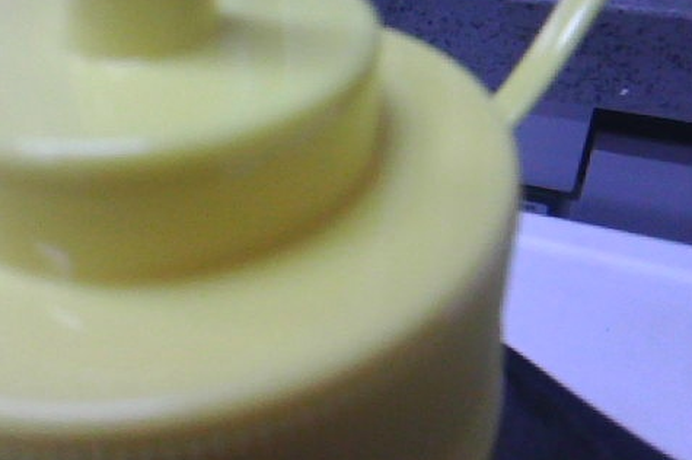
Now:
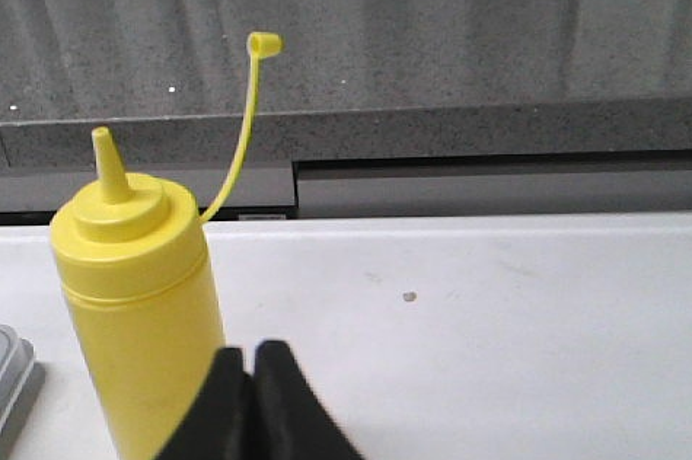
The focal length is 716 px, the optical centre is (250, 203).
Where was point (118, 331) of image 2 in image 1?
out of view
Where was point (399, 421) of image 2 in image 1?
out of view
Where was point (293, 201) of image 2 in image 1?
[570, 185]
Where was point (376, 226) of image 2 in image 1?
out of view
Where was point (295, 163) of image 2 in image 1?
[599, 115]
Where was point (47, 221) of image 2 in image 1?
hidden
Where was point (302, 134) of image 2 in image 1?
[650, 59]
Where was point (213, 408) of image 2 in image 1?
on the gripper
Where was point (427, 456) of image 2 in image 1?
out of view
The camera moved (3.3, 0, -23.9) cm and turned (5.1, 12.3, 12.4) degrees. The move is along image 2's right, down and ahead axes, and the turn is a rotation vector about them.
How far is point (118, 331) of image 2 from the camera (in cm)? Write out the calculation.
In image 1: out of view, so can't triangulate
Estimated depth ~ 29.2 cm
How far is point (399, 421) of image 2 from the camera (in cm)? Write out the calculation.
In image 1: out of view, so can't triangulate
Estimated depth ~ 39.5 cm
